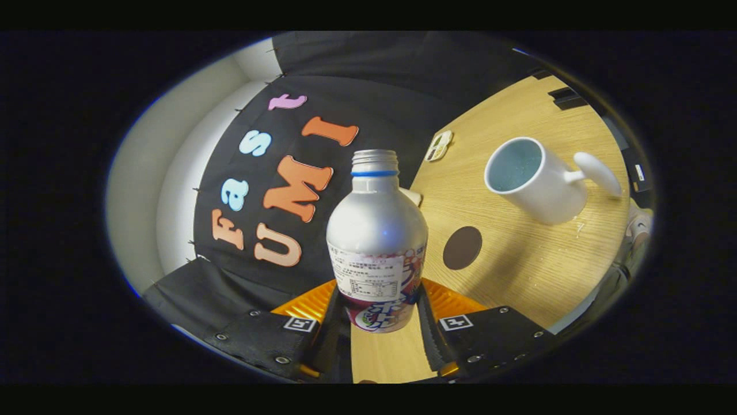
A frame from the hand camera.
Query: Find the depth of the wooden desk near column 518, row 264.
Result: 0.139 meters
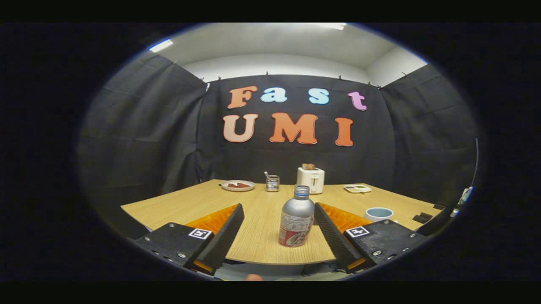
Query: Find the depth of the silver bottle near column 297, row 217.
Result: 0.233 meters
